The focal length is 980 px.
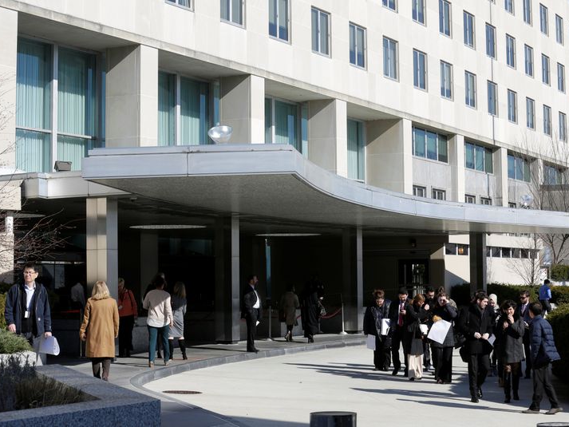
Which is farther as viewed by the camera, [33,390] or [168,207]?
[168,207]

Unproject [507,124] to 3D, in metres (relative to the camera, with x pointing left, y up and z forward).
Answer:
(-11.72, 4.70, 51.58)

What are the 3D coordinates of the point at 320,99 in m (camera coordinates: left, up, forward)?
(-1.35, 4.29, 36.95)

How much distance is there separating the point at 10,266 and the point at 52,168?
7160mm

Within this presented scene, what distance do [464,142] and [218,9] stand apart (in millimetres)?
20749

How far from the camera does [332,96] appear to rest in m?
36.7

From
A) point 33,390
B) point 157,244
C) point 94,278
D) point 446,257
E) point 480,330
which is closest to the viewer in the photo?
point 33,390

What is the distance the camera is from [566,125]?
196 ft

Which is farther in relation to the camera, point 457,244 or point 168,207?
point 457,244

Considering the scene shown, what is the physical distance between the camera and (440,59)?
45.3 meters

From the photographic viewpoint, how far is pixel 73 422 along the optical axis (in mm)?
8296

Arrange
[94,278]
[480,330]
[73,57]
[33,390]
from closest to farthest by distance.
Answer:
[33,390] → [480,330] → [94,278] → [73,57]

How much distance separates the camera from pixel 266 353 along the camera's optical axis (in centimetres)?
2410

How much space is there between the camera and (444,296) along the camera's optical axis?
61.9ft

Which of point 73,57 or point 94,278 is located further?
point 73,57

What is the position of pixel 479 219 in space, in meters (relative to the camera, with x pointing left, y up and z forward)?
(-6.29, -0.21, 31.67)

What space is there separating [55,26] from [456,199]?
1006 inches

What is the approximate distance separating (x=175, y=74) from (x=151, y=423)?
2348 centimetres

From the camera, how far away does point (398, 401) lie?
16.2 meters

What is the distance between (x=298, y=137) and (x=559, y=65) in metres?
28.5

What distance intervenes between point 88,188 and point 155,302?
2991 mm

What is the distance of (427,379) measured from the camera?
65.6 feet

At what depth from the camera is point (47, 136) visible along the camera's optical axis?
27.0 m
